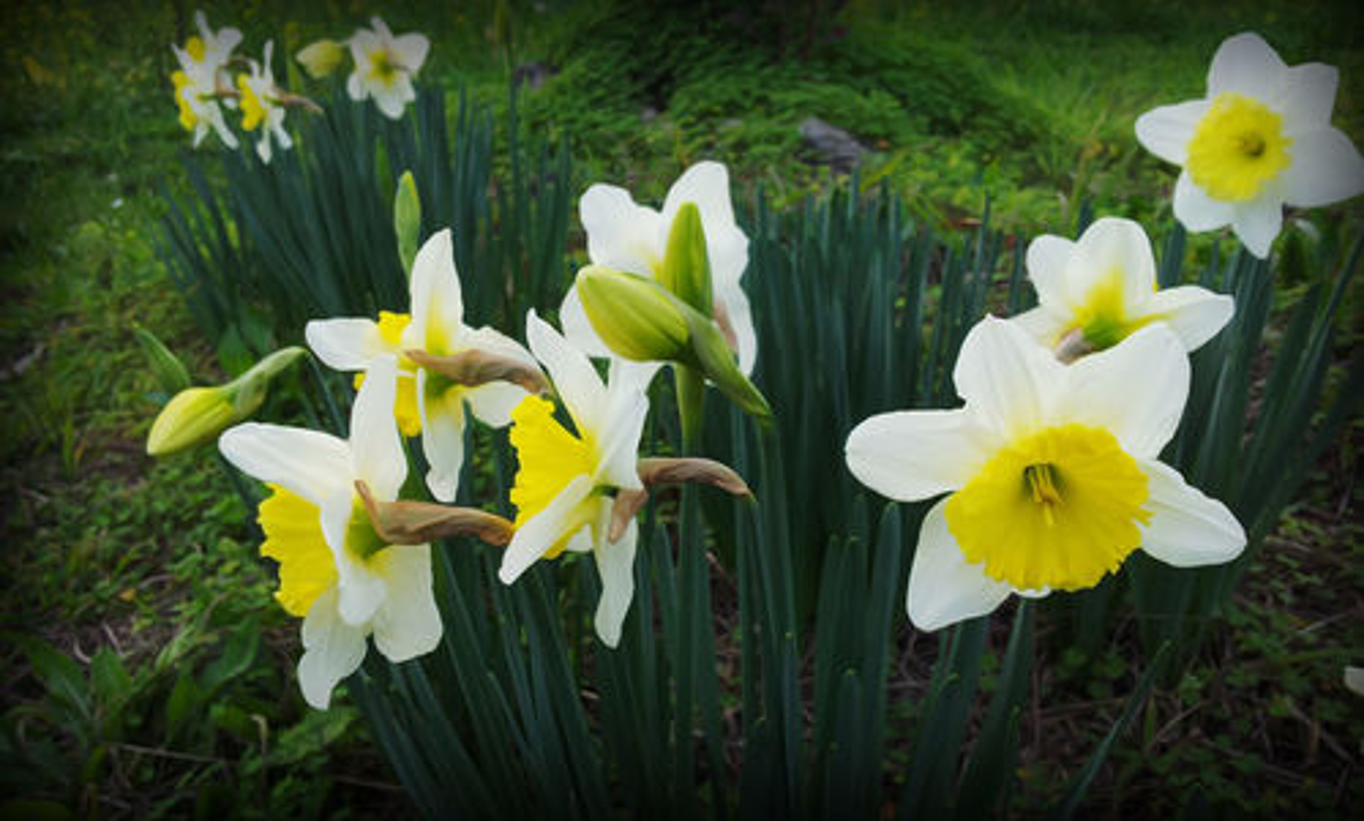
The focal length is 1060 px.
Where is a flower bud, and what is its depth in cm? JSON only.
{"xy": [634, 315], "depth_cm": 25.8}
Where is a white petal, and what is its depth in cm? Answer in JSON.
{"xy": [615, 576], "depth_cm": 26.5}
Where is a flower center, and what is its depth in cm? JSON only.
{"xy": [1051, 511], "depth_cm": 28.0}
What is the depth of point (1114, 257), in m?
0.35
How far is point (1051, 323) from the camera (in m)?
0.36
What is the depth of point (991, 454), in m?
0.27
